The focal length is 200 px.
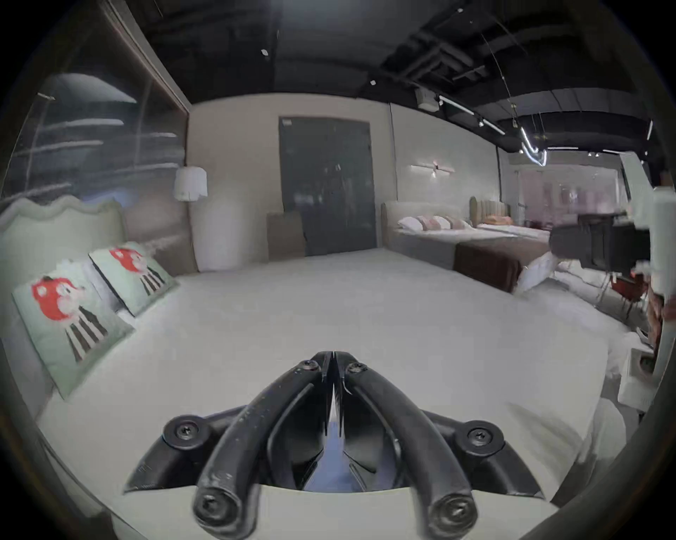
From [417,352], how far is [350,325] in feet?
0.65

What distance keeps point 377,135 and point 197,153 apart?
9.177 ft

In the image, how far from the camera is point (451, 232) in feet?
8.04

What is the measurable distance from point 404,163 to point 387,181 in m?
0.48

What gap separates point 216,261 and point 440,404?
2.90 m

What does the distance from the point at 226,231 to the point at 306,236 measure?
1.15 m

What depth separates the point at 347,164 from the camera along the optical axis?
109.91 inches

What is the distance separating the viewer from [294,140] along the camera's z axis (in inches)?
96.42

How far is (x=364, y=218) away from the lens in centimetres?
311.1

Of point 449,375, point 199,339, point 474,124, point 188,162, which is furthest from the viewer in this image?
point 474,124

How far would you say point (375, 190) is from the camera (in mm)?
3040

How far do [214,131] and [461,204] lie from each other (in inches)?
185.01

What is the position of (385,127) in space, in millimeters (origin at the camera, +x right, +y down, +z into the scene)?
(798, -2428, 2800)

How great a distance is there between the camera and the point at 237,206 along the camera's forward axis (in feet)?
7.94

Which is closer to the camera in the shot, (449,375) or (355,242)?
(449,375)

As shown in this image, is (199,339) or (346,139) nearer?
(199,339)

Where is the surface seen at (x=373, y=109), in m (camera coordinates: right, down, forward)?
(0.590, -2.712, 2.657)

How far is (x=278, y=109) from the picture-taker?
223.1 cm

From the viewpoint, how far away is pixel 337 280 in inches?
34.95

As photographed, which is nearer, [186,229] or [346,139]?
[186,229]

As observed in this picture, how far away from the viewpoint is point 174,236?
1822 millimetres

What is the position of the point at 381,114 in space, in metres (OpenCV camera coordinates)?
(0.738, -2.677, 2.715)

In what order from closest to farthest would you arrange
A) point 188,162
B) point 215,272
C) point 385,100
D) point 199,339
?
1. point 199,339
2. point 215,272
3. point 188,162
4. point 385,100
